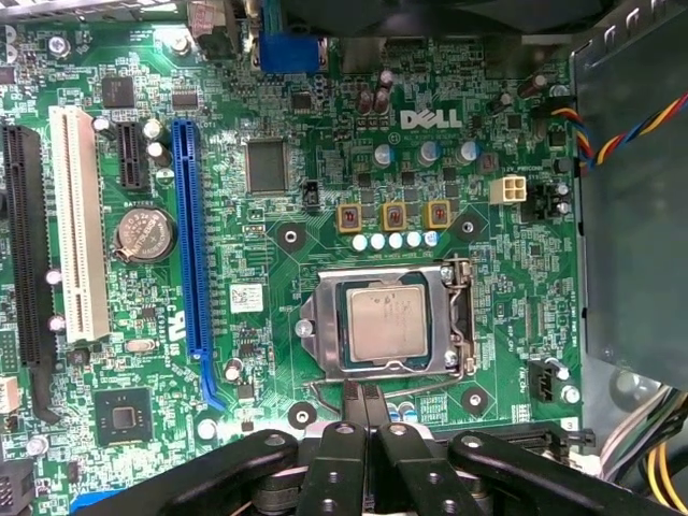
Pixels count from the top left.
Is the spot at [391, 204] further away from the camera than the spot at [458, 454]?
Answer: yes
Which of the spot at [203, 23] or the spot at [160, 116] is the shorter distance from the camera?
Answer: the spot at [203, 23]
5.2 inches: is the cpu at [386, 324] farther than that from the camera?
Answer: yes
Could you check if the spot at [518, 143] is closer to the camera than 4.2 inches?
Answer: no
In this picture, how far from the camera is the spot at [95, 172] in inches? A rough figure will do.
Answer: 6 inches
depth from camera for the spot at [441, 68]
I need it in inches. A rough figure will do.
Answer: 7 inches
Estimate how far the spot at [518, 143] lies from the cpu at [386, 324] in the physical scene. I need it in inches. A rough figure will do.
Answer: 4 inches
